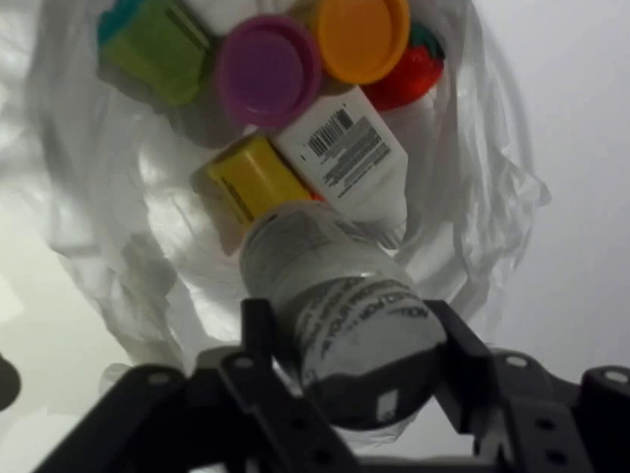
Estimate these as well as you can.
How far is the green tub near (x=158, y=49) from me, looking through this camera in cm? 26 cm
Tell me the width of the purple-lidded tub near (x=269, y=71) in the real world. [cm] 5 cm
Order the white barcoded container and the bottle by distance to the camera: which is closest? the bottle
